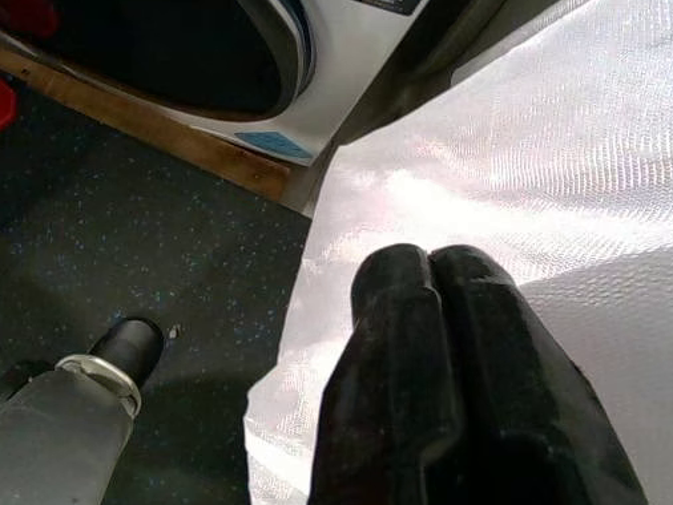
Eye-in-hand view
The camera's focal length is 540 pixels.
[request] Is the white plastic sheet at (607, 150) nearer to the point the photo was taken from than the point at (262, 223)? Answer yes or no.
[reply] Yes.
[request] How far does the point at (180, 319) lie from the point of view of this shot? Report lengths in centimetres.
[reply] About 65.3 centimetres.
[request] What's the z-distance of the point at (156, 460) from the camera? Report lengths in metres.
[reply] About 0.643 metres.
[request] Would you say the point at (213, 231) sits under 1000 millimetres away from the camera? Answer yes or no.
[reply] Yes.
